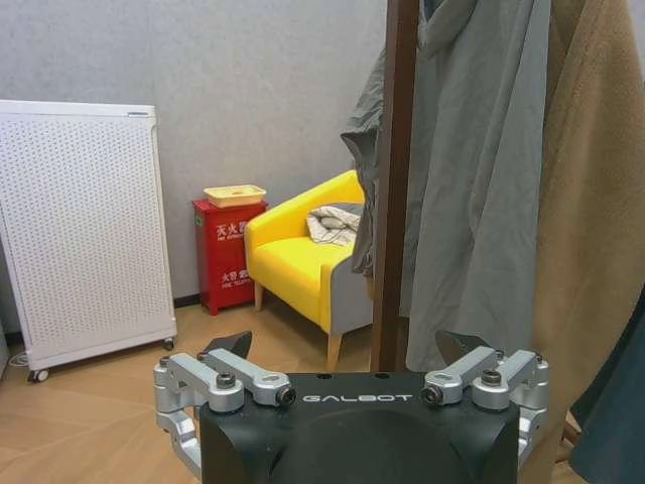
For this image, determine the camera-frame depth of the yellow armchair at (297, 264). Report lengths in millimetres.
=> 1723 mm from the camera.
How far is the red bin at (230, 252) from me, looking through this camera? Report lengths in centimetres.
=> It's 202.5 cm away.
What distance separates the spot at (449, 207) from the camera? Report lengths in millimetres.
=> It's roughly 576 mm from the lens.
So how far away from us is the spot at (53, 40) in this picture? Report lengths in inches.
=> Close to 62.7 in.
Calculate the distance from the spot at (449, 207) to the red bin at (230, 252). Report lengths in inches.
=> They're about 62.8 in apart.
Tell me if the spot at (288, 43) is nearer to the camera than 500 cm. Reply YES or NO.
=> YES
